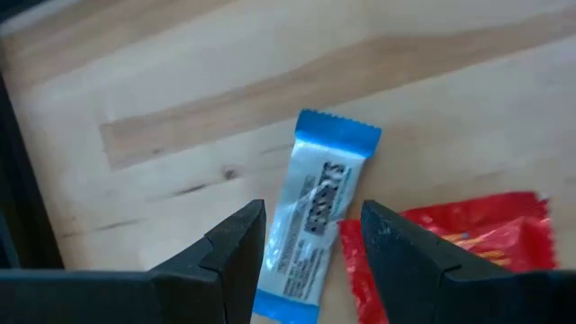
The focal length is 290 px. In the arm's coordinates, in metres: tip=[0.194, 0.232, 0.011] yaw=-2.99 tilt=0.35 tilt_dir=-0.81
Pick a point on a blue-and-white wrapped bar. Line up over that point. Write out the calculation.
Blue-and-white wrapped bar: at (317, 211)
Going straight down, the gripper lands at: (320, 208)
Gap right in the picture ≈ -0.001 m
Gap up in the picture ≈ -0.002 m
Picture right, in the arm's axes = (cos(yaw), sin(yaw)) = (cos(-2.99), sin(-2.99)) = (-0.989, -0.151)
Picture up, in the arm's axes = (-sin(yaw), cos(yaw)) = (0.151, -0.989)
Move = gap right · picture right + gap up · picture up = -0.001 · (-0.989, -0.151) + (-0.002) · (0.151, -0.989) = (0.001, 0.002) m
New position = tip + move = (0.194, 0.232) + (0.001, 0.002) = (0.195, 0.234) m
Distance to move = √(0.001² + 0.002²) = 0.002 m
Lined up to begin with (within 0.02 m)? 0.002 < 0.02, so yes
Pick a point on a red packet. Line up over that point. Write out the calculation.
Red packet: at (506, 227)
Going straight down, the gripper lands at: (320, 208)
Gap right in the picture ≈ 0.074 m
Gap up in the picture ≈ -0.007 m
Picture right, in the arm's axes = (cos(yaw), sin(yaw)) = (cos(-2.99), sin(-2.99)) = (-0.989, -0.151)
Picture up, in the arm's axes = (-sin(yaw), cos(yaw)) = (0.151, -0.989)
Move = gap right · picture right + gap up · picture up = 0.074 · (-0.989, -0.151) + (-0.007) · (0.151, -0.989) = (-0.074, -0.004) m
New position = tip + move = (0.194, 0.232) + (-0.074, -0.004) = (0.120, 0.228) m
Distance to move = √((-0.074)² + (-0.004)²) = 0.074 m
Lined up to begin with (within 0.02 m)? 0.074 ≥ 0.02, so no
